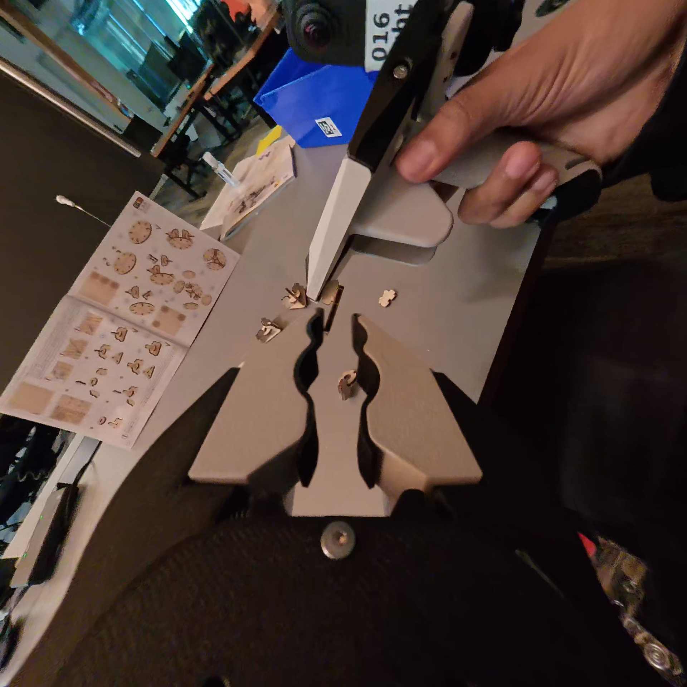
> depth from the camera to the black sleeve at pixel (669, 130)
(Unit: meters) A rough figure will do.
Roughly 0.13 meters from the viewpoint.
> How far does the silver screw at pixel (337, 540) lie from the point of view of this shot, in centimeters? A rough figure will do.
Maybe 5 centimeters.
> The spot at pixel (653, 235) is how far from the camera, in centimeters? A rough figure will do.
It's 77 centimeters away.
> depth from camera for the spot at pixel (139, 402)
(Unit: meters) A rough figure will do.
Roughly 0.45 meters from the viewpoint.
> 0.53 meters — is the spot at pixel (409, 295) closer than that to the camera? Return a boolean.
True
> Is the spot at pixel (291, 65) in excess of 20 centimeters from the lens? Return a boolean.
True
